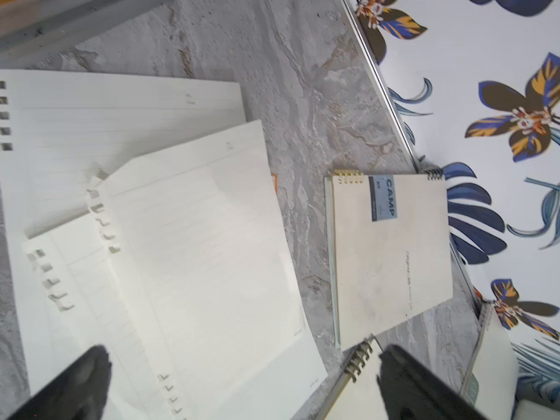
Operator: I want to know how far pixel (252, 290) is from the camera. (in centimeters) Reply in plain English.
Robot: Pixel (252, 290) sits 26 cm from the camera.
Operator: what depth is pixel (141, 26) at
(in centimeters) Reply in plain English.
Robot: The distance between the lens and pixel (141, 26) is 21 cm.
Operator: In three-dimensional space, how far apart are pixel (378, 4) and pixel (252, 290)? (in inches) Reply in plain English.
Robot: Going straight from pixel (378, 4) to pixel (252, 290) covers 15 in.
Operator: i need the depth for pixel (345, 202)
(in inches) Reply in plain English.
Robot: The estimated depth of pixel (345, 202) from the camera is 14 in.
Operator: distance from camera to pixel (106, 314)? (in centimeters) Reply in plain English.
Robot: Looking through the camera, pixel (106, 314) is about 19 cm away.
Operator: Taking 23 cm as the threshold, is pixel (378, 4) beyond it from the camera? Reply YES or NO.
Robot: YES.
